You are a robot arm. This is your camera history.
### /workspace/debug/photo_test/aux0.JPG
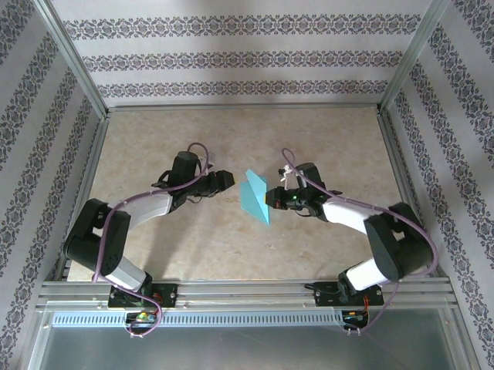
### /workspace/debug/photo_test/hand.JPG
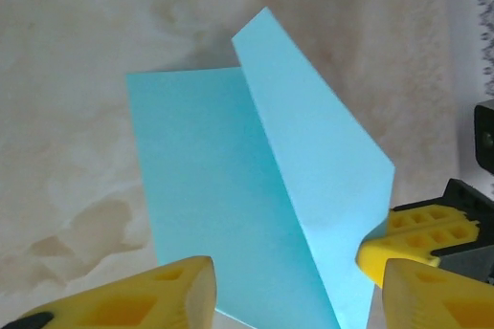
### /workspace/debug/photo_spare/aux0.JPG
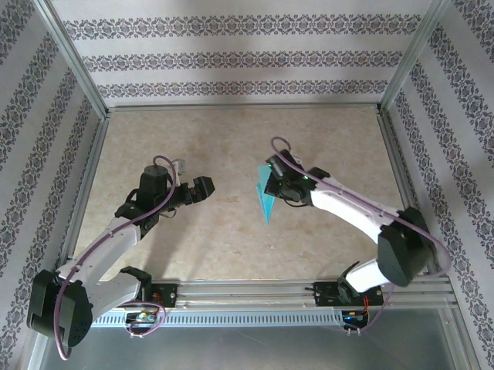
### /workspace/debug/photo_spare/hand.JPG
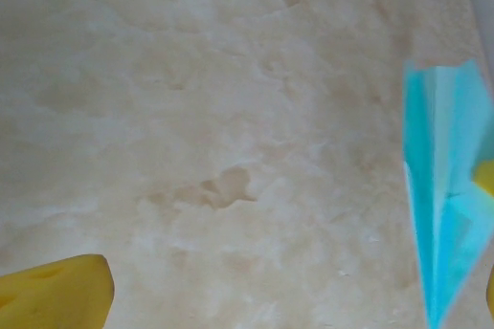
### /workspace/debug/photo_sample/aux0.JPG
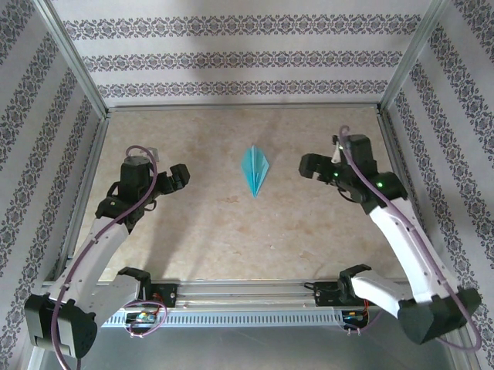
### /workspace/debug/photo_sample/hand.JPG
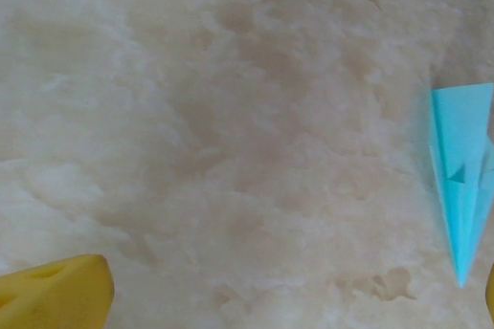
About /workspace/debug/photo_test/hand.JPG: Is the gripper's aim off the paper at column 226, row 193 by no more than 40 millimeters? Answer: no
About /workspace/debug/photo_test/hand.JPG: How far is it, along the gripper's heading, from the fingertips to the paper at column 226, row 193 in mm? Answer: roughly 98 millimeters
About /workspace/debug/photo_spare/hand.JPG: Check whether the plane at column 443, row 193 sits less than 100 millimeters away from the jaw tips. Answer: no
